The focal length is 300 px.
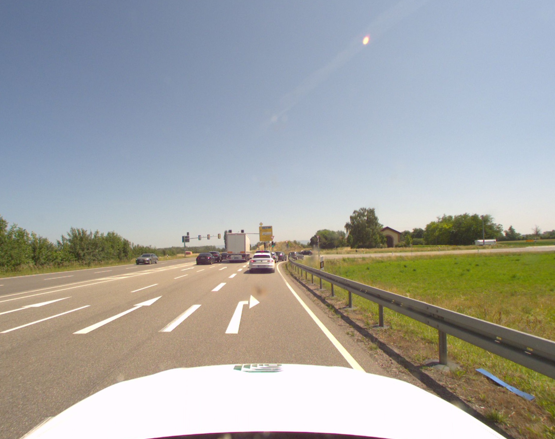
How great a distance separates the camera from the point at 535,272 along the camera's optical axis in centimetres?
3260

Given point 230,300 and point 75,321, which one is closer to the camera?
point 75,321

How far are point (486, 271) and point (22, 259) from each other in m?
47.0

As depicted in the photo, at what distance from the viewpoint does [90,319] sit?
21.4ft

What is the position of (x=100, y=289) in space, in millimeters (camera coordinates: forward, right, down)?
(12165, -7808, 3008)

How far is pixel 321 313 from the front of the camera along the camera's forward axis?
23.3ft

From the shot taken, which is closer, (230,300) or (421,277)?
(230,300)

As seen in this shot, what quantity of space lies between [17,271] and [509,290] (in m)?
37.5

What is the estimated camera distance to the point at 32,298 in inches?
376

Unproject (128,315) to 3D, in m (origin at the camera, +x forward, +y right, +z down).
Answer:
(6.84, -3.71, 2.33)

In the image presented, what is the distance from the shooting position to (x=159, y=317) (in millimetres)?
6562

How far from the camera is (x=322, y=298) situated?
945 centimetres

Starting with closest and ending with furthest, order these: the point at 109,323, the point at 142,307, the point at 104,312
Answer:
the point at 109,323, the point at 104,312, the point at 142,307

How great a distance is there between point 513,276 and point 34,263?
4548 cm

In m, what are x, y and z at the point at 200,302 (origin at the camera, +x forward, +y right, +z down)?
(8.69, -2.40, 2.49)

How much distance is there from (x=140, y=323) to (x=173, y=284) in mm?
8221

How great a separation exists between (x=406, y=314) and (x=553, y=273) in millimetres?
37145

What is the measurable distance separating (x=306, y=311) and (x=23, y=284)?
15668 millimetres

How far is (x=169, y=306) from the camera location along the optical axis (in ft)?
26.4

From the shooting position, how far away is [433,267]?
41.8 meters

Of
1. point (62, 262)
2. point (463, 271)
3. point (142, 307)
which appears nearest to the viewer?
point (142, 307)

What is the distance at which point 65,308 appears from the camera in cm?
768

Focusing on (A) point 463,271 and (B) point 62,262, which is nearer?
(B) point 62,262
